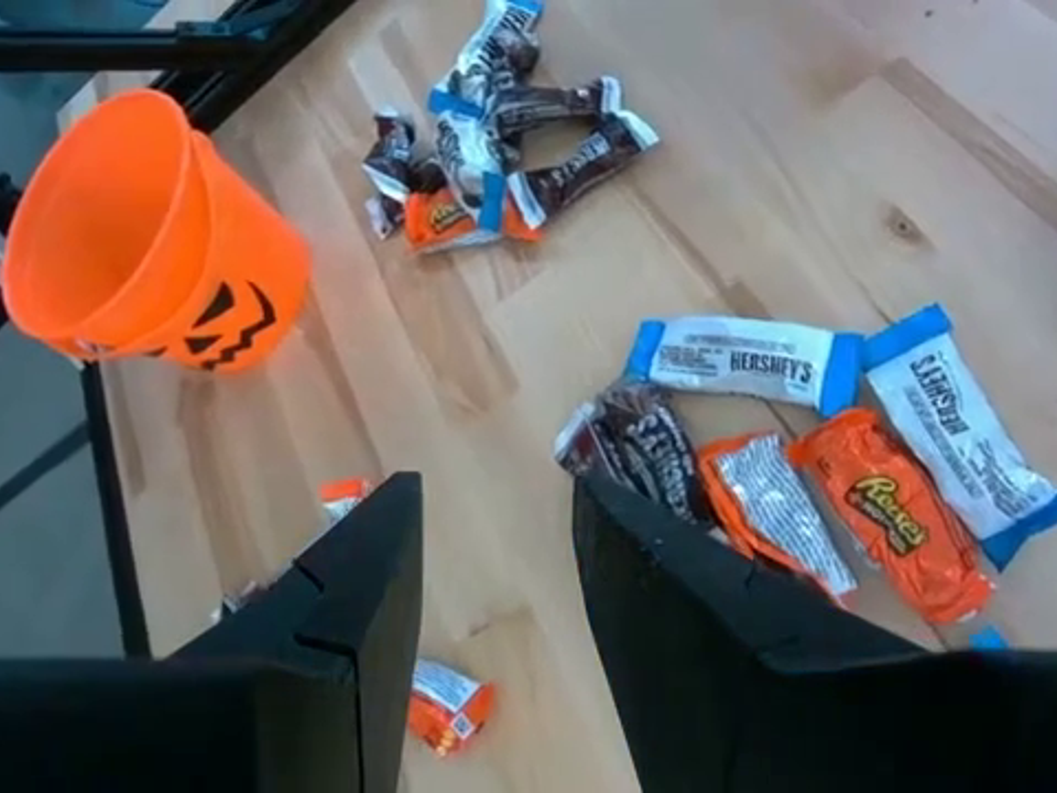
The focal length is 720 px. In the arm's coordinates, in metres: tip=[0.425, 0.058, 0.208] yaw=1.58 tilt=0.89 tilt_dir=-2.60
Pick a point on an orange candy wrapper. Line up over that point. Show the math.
Orange candy wrapper: at (906, 527)
Going straight down, the gripper lands at: (766, 610)
Offset right in the picture ≈ 0.052 m
Offset up in the picture ≈ 0.025 m
Picture right, in the arm's axes = (cos(yaw), sin(yaw)) = (cos(1.58), sin(1.58)) = (-0.009, 1.000)
Picture up, in the arm's axes = (-sin(yaw), cos(yaw)) = (-1.000, -0.009)
Move = offset right × picture right + offset up × picture up = 0.052 × (-0.009, 1.000) + 0.025 × (-1.000, -0.009) = (-0.025, 0.052) m
Target = tip + move = (0.425, 0.058) + (-0.025, 0.052) = (0.400, 0.110) m
Length of the move = √((-0.025)² + 0.052²) = 0.058 m
Lined up before moving (within 0.02 m)? 0.058 ≥ 0.02, so no
